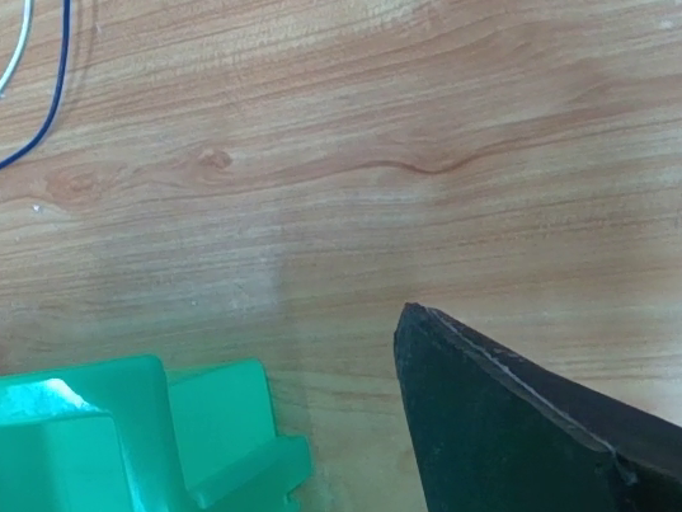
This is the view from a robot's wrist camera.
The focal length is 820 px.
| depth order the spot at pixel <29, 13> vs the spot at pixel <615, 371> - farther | The spot at pixel <29, 13>. |
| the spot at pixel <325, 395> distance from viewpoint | 22.2 cm. |
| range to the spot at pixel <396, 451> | 21.8 cm. |
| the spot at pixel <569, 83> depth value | 20.6 cm. |
